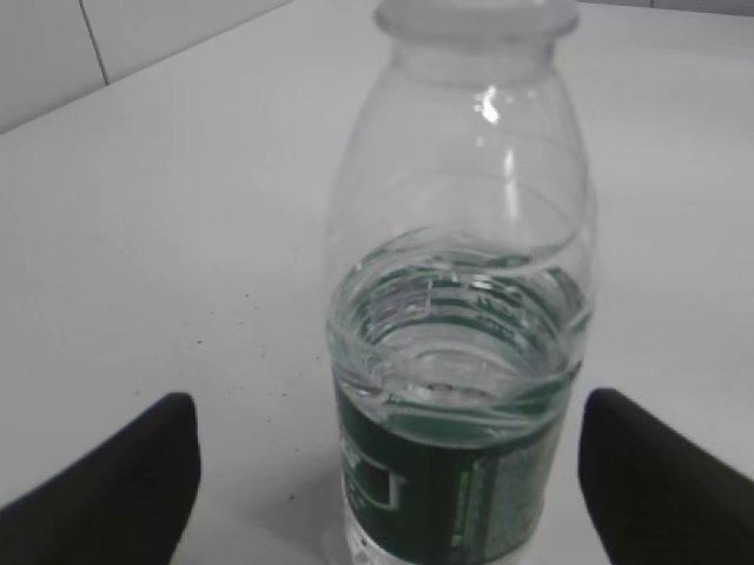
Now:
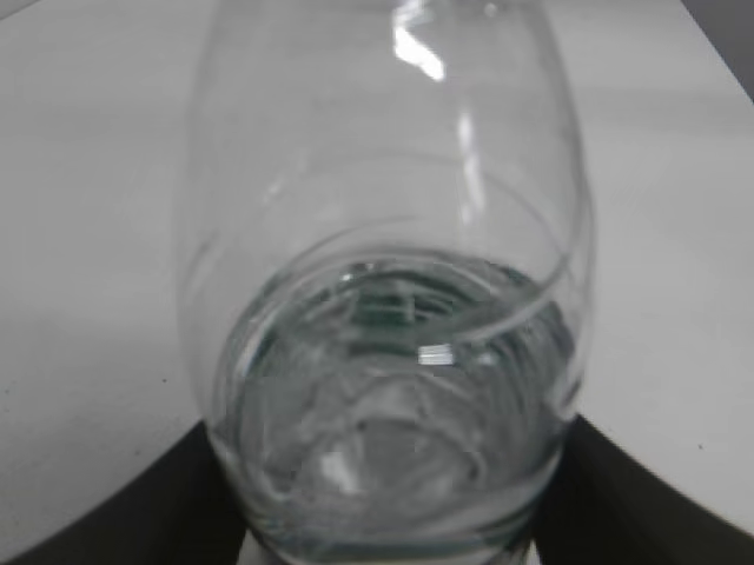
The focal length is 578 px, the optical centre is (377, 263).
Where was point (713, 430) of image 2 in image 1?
out of view
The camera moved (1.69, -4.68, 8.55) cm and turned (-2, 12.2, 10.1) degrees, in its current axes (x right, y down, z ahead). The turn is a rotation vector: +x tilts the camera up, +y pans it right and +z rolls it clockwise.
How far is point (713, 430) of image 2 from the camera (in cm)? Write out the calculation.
Same point in image 1: out of view, so can't triangulate
Depth ≈ 18.2 cm
